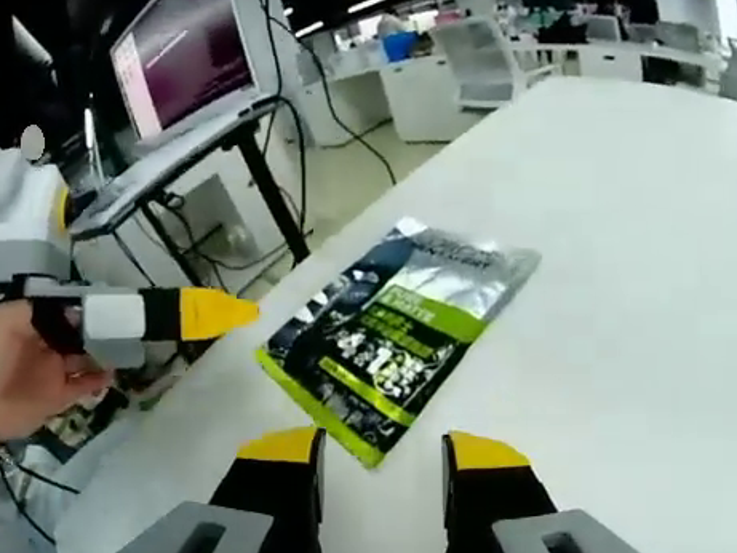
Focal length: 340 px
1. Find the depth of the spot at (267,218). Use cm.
169 centimeters.
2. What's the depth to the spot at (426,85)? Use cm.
215 centimeters.
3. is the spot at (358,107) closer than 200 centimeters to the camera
Nope.
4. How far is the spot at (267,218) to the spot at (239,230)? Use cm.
17 centimeters.
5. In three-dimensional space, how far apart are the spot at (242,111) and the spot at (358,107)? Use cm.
304 centimeters.
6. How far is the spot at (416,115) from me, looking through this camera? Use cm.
241 centimeters.
